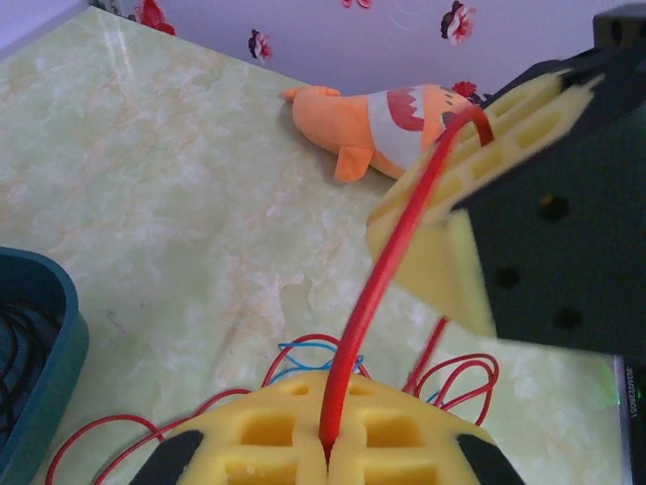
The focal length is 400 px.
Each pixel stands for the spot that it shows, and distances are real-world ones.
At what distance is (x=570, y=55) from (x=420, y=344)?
371 mm

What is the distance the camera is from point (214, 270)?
0.342 metres

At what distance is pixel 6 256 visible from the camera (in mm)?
254

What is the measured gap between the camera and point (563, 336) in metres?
0.086

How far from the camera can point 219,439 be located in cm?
6.2

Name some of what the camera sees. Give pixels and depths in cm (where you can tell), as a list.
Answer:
- orange plush toy (372, 122): 37.7 cm
- red cable (388, 252)
- counter (150, 182): 38.4 cm

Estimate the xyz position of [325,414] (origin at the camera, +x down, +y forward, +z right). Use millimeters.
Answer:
(28, 64, 0)

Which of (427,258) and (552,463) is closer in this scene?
(427,258)

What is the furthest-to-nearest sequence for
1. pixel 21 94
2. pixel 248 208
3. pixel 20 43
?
pixel 20 43 > pixel 21 94 > pixel 248 208

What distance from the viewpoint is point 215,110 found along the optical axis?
45.4 cm

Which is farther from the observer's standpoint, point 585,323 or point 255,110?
point 255,110

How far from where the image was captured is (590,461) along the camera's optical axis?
0.299m

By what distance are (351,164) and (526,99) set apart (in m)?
0.297

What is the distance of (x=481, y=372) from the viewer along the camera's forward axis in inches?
12.81

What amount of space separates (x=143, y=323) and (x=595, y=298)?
0.998 ft

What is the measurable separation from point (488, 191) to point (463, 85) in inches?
19.54

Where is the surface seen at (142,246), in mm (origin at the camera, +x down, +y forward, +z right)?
(3, 345, -157)

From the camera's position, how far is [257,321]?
322 millimetres
